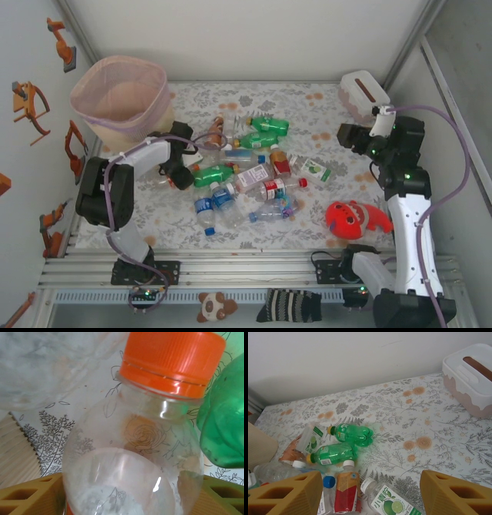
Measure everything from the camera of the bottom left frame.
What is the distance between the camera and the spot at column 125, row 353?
Looks like 7.1 cm.
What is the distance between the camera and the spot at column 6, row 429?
Looks like 11.0 cm.
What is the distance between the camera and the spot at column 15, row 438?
Looks like 11.4 cm.
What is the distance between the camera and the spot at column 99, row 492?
Looks like 6.5 cm.
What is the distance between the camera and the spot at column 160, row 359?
Looks like 6.2 cm.
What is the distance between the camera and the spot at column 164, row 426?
Looks like 7.5 cm.
